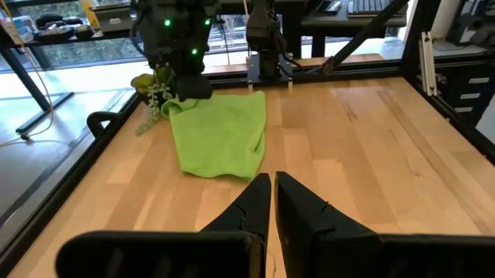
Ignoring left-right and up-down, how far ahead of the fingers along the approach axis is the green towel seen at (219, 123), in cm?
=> 42.1 centimetres more.
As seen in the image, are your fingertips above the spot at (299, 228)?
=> Yes.
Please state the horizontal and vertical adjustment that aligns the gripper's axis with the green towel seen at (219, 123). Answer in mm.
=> The gripper should go 77 millimetres left and 91 millimetres down.
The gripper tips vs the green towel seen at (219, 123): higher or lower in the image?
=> The gripper tips are lower in the image.
